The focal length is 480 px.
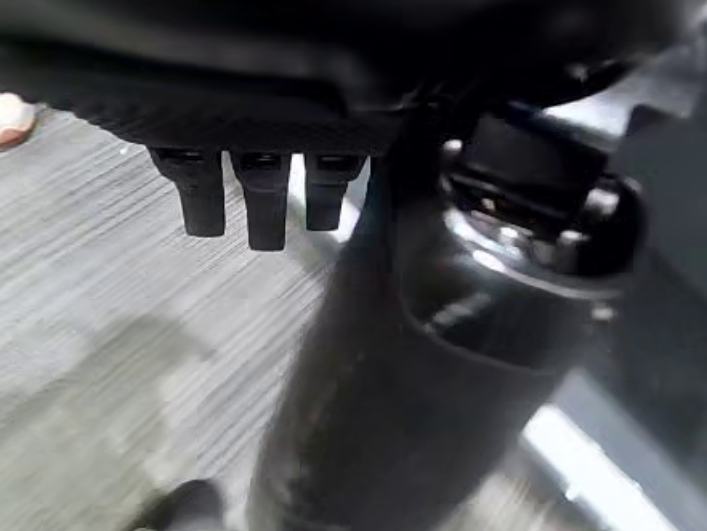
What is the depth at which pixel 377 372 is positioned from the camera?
0.216 ft

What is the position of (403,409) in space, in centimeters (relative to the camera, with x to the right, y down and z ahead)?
(0.6, 1.9, 6.6)

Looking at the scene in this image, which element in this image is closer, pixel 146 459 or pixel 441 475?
pixel 441 475

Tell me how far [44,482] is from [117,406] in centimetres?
9.2

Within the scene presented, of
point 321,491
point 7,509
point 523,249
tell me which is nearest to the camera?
point 523,249

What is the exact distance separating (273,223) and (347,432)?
0.09m

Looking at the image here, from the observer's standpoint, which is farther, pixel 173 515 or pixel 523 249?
pixel 173 515

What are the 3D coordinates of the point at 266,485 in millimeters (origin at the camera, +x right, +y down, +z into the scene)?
(-16, 39, 88)

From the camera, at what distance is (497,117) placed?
0.06m

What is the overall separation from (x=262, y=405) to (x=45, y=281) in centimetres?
28.3

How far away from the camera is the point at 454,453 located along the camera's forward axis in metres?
0.07

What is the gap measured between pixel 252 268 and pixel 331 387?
56.0 cm

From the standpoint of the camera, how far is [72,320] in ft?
1.72

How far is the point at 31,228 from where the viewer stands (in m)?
0.54

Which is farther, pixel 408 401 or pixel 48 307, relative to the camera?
pixel 48 307

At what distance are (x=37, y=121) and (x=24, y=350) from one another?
286 mm

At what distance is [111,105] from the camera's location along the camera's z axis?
61mm

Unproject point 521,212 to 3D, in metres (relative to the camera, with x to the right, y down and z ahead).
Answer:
(0.020, -0.006, 0.060)

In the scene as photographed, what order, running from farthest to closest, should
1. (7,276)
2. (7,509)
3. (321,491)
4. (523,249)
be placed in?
(7,276) > (7,509) > (321,491) > (523,249)

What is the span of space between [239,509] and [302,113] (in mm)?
563

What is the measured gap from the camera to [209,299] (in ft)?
1.92

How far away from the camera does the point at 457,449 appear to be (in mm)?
67

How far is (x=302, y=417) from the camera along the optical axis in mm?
78
